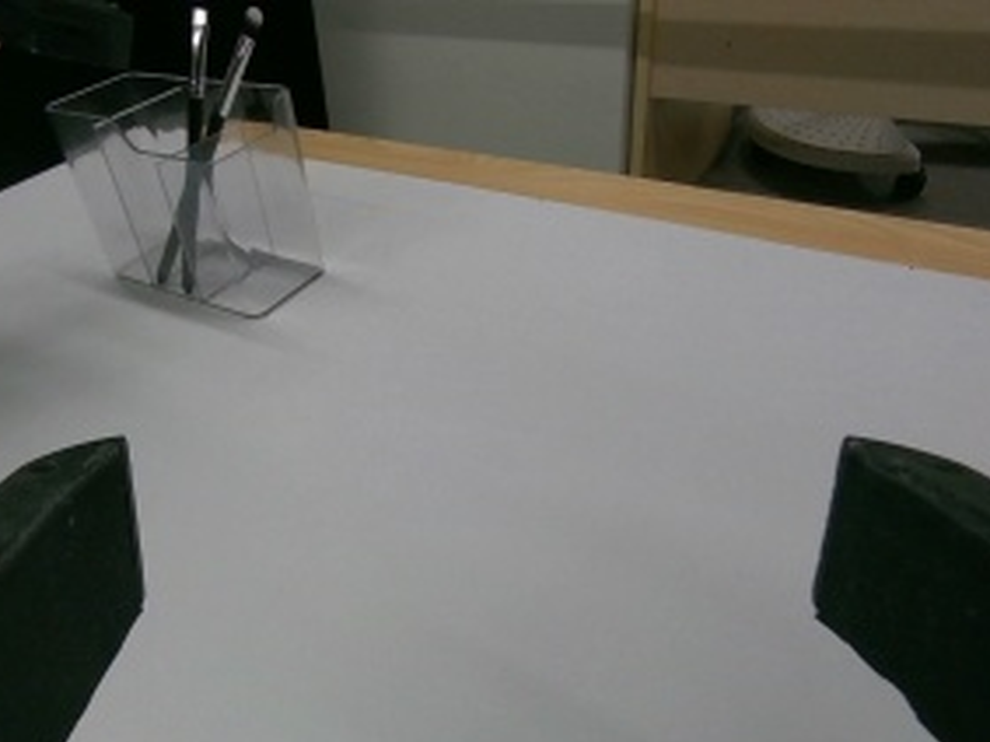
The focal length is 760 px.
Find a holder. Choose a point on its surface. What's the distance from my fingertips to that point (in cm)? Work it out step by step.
Where the fingertips would meet: at (468, 463), depth ≈ 11.2 cm
Holder: at (201, 204), depth ≈ 36.5 cm
Ahead = object depth − fingertip depth = 36.5 − 11.2 = 25.3 cm
Right of the fingertips ≈ -10.8 cm
Down from the fingertips ≈ -11.0 cm
Total distance = √(ahead² + right² + down²) = √(25.3² + (-10.8)² + (-11.0)²) = 29.6 cm
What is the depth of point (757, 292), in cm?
36.4
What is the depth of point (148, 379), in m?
0.367
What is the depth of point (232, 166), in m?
0.356
